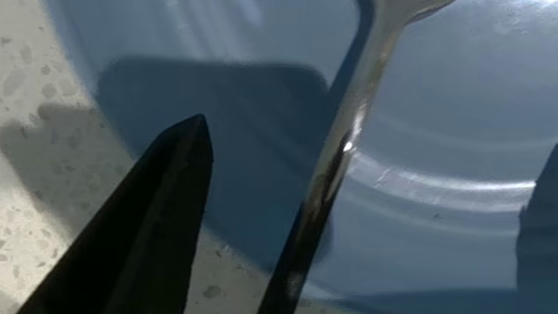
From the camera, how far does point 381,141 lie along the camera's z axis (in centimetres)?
13.7

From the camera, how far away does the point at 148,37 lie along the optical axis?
13.4 cm

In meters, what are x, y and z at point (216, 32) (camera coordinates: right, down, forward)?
(-0.013, -0.028, 0.140)

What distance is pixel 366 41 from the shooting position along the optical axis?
13.6 cm

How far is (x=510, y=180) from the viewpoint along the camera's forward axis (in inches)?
5.26

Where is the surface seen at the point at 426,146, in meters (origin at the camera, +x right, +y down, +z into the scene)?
(0.034, -0.002, 0.136)

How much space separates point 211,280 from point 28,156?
5.3 cm

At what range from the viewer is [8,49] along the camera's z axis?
0.508 feet

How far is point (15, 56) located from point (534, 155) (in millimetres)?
125

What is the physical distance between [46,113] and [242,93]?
1.96 inches

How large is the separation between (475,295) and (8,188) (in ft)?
0.372

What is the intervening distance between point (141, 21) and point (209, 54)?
16 millimetres

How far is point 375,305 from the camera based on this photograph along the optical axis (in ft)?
0.376

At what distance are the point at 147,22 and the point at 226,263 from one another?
5.9cm

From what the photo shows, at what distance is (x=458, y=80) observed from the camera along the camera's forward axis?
0.447 ft

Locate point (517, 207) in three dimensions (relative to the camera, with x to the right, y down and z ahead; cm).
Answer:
(5.4, 1.1, 13.1)

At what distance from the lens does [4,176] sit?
0.516 ft

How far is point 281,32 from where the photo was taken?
0.141 m
